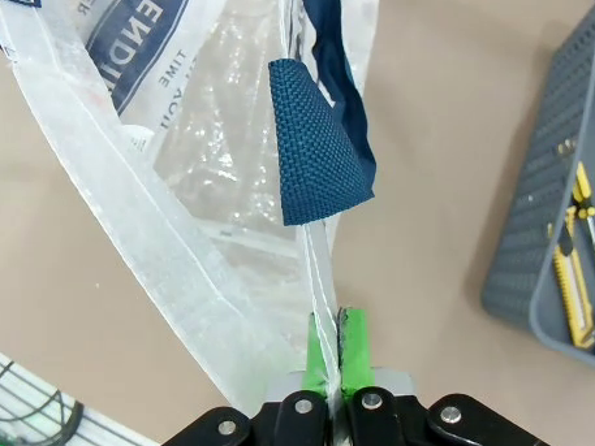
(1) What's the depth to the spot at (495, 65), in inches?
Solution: 15.9 inches
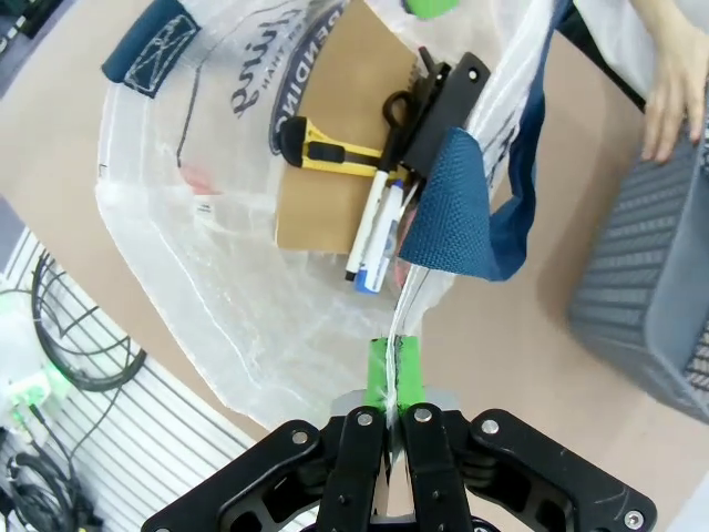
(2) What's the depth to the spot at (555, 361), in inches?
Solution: 15.6 inches
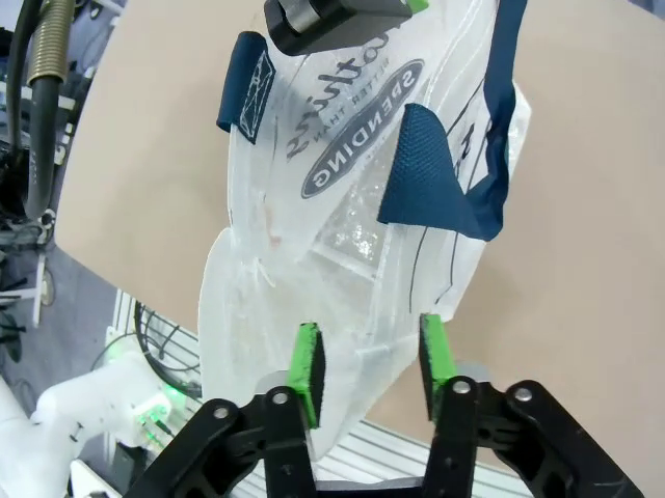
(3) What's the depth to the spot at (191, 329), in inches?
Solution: 18.9 inches
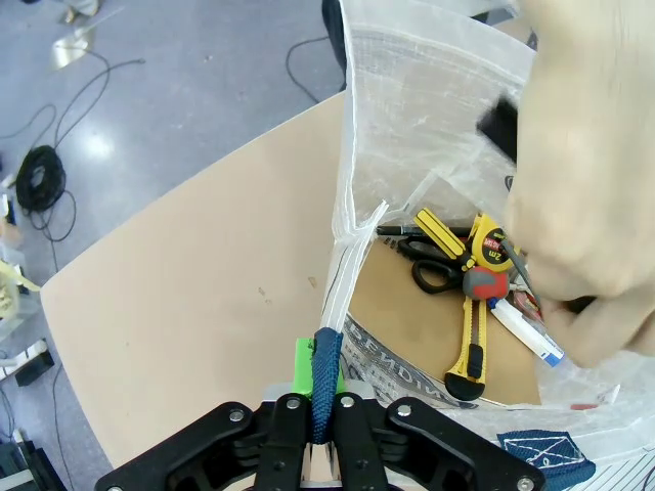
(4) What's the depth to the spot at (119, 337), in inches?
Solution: 16.2 inches
